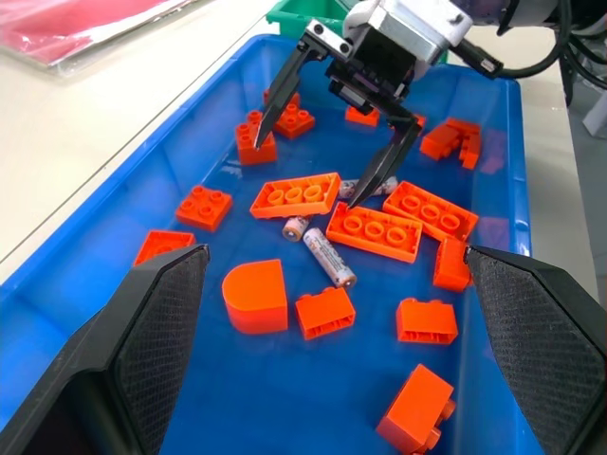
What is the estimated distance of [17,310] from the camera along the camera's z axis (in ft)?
0.536

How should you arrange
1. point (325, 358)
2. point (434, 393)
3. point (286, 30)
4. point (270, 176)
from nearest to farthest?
point (434, 393) < point (325, 358) < point (270, 176) < point (286, 30)

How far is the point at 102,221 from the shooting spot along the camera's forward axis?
19.9cm

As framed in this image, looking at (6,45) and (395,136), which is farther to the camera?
(6,45)

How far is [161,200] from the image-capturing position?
241 mm

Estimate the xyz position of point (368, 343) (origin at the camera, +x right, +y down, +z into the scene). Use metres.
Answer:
(0.035, 0.062, 0.206)

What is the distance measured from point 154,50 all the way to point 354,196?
346 mm

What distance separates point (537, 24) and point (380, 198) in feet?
0.524

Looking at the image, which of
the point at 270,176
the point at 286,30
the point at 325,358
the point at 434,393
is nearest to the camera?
the point at 434,393

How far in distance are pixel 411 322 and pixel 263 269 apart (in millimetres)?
84

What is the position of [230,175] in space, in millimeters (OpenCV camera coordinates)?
(-56, -43, 286)

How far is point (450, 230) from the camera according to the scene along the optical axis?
240 mm

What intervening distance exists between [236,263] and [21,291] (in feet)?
0.365

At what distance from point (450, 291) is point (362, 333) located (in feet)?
0.198

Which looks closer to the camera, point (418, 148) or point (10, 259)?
point (10, 259)

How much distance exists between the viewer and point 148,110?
0.355 metres

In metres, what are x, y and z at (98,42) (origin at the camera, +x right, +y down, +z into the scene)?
(-0.240, -0.222, 0.431)

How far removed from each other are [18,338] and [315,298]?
14.2cm

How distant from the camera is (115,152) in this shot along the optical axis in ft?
1.018

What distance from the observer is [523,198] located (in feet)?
0.669

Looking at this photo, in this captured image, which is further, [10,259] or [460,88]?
[460,88]

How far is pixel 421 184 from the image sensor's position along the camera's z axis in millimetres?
284

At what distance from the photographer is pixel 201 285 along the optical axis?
95 millimetres
